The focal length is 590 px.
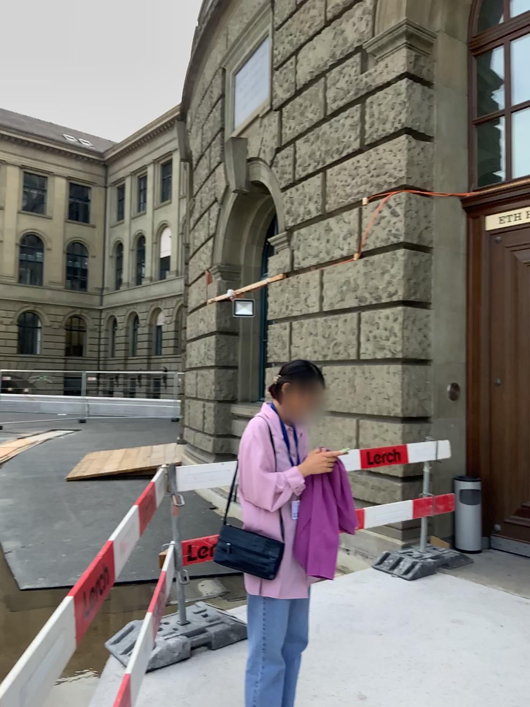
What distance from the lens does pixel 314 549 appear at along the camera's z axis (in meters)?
2.35

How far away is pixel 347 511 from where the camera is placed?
99.7 inches

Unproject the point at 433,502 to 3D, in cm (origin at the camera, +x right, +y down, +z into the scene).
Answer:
(136, 123, 478)

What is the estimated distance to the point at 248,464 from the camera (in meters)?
2.34

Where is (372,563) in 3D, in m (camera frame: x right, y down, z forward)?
(0.86, 1.71, 4.75)

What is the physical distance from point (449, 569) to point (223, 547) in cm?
298

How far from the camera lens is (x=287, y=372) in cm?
241

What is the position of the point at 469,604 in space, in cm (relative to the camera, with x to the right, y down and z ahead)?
(137, 171, 397)

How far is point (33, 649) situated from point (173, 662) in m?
2.13

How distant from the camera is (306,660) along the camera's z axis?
316 cm

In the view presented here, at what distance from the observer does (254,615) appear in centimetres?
237

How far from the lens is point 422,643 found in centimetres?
340

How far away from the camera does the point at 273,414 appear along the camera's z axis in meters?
2.45

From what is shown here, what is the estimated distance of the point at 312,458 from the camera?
239 cm
